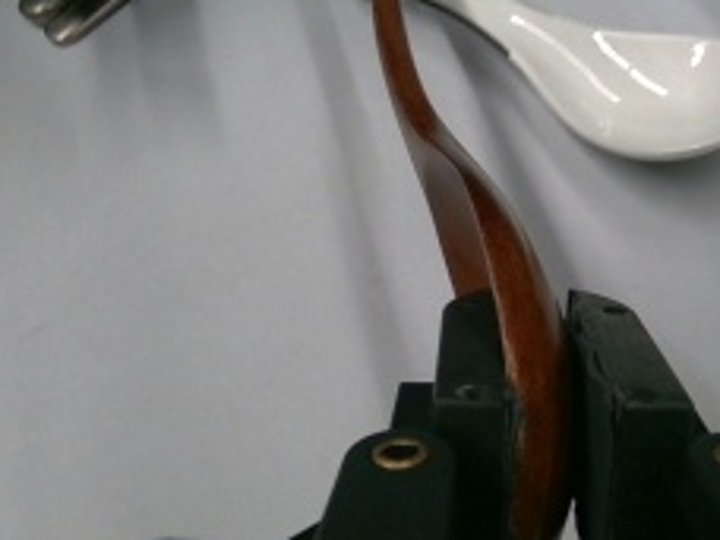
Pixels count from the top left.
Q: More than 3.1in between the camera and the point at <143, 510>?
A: yep
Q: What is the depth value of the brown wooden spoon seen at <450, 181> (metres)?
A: Roughly 0.114m.
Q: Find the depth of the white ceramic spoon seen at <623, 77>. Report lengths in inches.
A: The depth is 6.5in.
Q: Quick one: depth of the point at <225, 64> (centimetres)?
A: Its depth is about 22.3cm.
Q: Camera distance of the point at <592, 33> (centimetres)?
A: Looks like 17.6cm.
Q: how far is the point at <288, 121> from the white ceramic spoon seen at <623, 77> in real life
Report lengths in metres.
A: It's about 0.094m.
